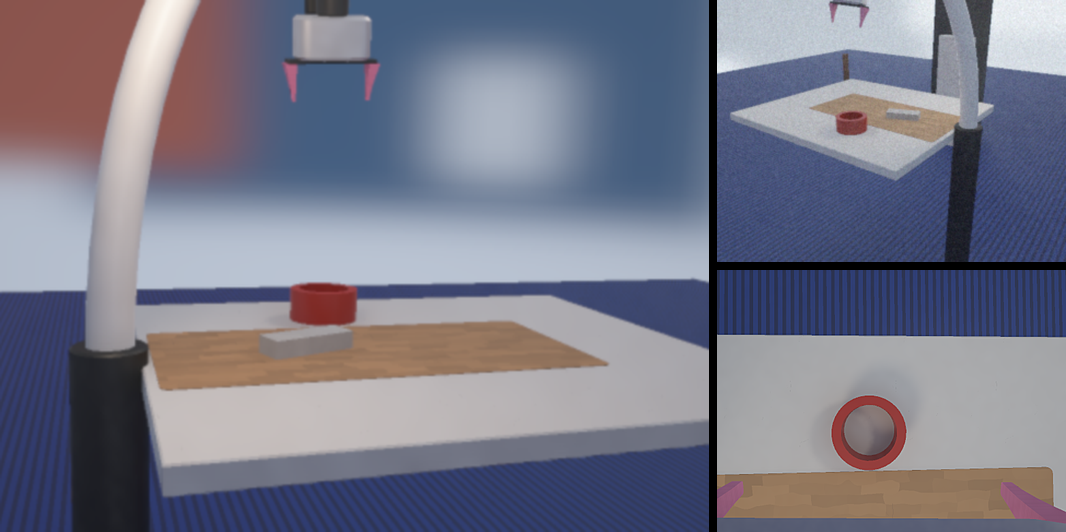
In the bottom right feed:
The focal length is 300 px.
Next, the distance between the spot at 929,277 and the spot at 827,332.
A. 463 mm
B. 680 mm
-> A. 463 mm
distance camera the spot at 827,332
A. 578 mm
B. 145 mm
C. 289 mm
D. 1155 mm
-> D. 1155 mm
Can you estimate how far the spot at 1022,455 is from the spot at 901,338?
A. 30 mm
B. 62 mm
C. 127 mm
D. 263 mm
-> D. 263 mm
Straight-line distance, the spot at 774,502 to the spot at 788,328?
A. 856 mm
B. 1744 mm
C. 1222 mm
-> A. 856 mm
